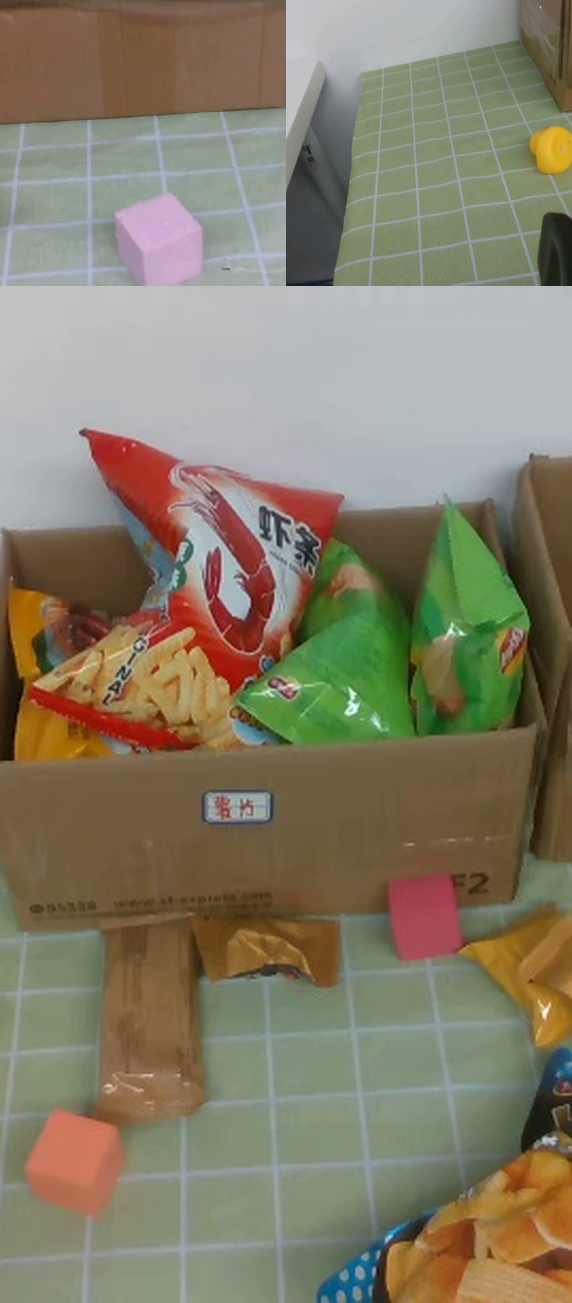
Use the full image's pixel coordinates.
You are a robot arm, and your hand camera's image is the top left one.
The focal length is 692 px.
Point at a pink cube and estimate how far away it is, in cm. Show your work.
Pixel: (160, 244)
Edge pixels: (144, 201), (178, 284)
Span in the image = √((178 − 144)² + (284 − 201)²) = 90 px
Real span ≈ 5.0 cm
Distance from the camera = focal length × real span / span in the image = 692 × 5.0 / 90 = 38.4 cm
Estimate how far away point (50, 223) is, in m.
0.432
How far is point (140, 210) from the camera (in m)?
0.385
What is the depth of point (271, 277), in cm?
39.2
